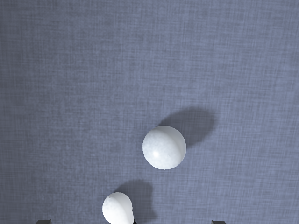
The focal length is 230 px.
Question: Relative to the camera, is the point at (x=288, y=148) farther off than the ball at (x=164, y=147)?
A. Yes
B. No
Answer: A

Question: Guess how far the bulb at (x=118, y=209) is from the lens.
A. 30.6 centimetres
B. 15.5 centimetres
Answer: A

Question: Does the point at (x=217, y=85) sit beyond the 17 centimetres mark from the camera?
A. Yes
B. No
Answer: A

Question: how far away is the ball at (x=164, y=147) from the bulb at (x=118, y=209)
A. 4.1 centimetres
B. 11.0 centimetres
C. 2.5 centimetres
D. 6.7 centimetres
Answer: B

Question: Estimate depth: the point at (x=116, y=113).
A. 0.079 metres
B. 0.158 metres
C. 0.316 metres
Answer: C

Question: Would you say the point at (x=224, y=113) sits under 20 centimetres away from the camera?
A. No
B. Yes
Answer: A

